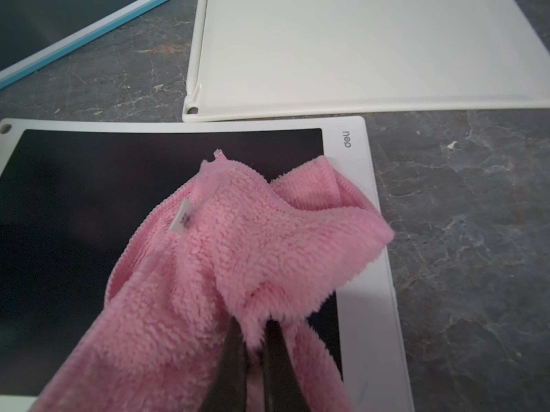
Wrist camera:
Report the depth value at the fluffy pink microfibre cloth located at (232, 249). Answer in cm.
9.0 centimeters
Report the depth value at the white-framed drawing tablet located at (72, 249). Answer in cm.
12.1 centimeters
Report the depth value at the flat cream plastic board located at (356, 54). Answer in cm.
18.0 centimeters
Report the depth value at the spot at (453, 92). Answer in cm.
16.7 centimeters
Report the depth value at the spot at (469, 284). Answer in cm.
12.3 centimeters
